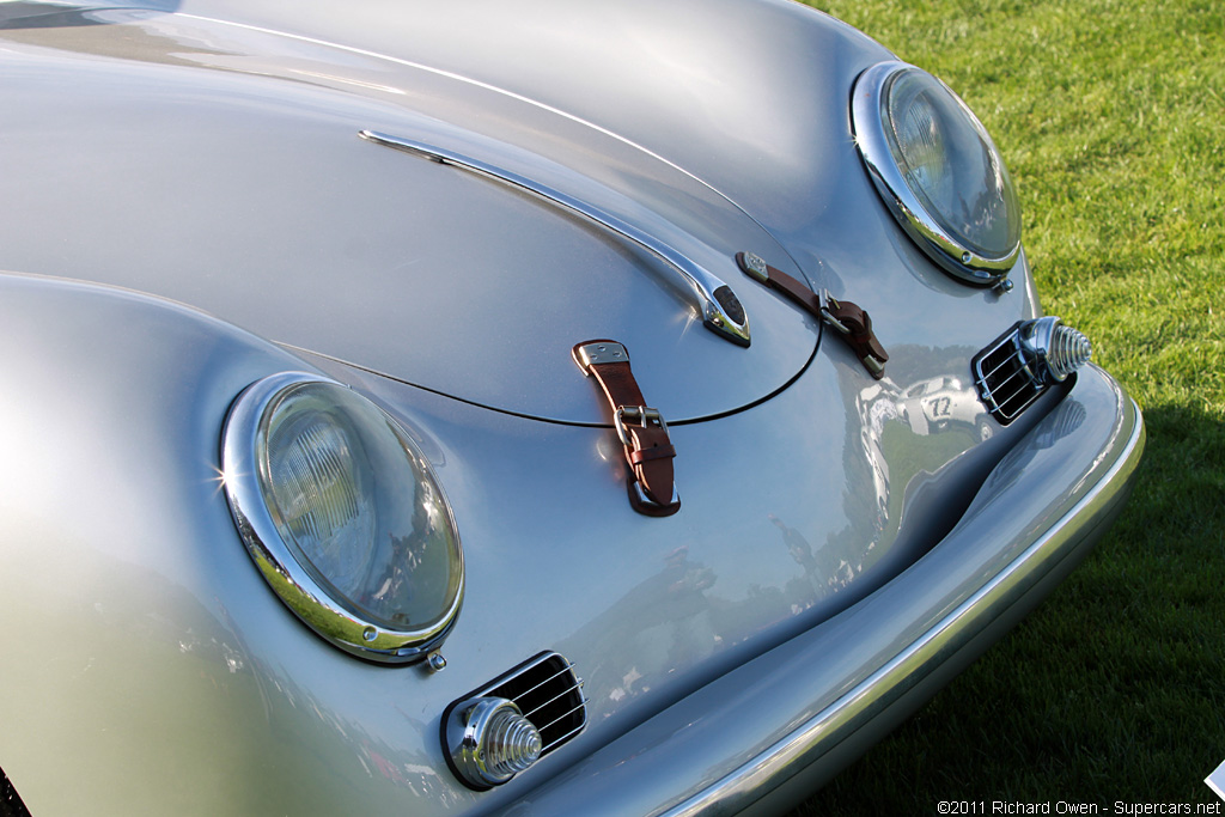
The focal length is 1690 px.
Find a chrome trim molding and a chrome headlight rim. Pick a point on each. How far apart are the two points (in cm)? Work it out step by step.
Chrome trim molding: pixel (682, 266), depth: about 130.9 cm
Chrome headlight rim: pixel (285, 555), depth: about 96.0 cm
Offset in the image plane: about 30.8 cm
Depth offset = 130.9 - 96.0 = 34.9 cm
Straight-line distance = sqrt(offset in the image plane^2 + depth offset^2) = sqrt(30.8^2 + 34.9^2) = 46.5 cm
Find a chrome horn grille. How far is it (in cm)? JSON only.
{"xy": [526, 701], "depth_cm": 104.5}
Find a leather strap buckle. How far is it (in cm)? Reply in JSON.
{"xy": [633, 427], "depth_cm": 116.2}
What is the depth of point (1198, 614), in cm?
162.8
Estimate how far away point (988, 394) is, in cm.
140.1
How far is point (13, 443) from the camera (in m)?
0.964
